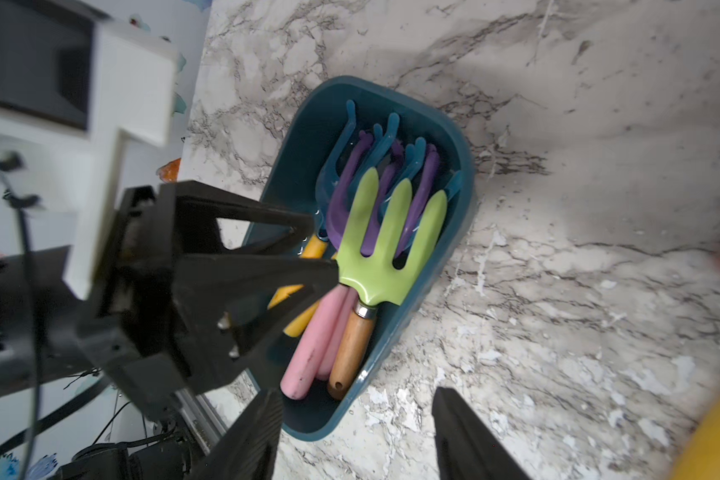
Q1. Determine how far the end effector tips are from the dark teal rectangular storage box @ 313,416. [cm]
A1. 15.6 centimeters

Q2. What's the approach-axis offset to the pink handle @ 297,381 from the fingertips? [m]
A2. 0.104 meters

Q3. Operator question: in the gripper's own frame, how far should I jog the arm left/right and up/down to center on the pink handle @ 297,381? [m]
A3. left by 0.045 meters / down by 0.113 meters

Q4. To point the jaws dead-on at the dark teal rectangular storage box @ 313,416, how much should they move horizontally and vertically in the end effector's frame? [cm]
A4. left by 2.9 centimeters / down by 12.8 centimeters

